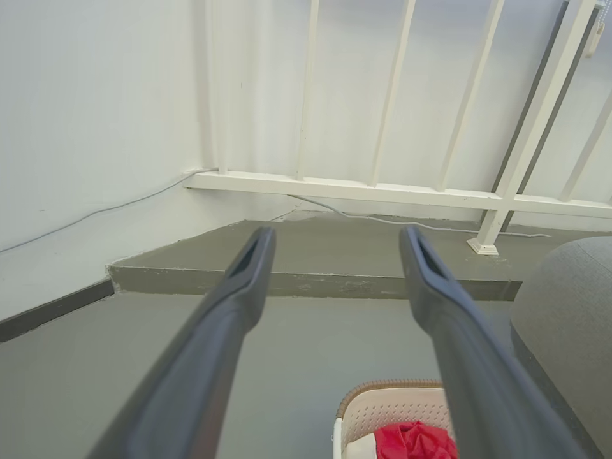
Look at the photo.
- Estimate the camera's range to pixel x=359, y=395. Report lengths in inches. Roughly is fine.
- ~18 inches
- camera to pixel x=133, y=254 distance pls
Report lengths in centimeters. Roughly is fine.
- ~75 centimeters
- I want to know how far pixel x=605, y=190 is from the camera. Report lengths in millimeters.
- ~870 millimeters
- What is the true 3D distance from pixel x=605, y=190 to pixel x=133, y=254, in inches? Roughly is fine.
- ~53 inches
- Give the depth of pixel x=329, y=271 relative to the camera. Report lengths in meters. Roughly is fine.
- ~0.77 meters
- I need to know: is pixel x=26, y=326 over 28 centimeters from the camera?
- yes
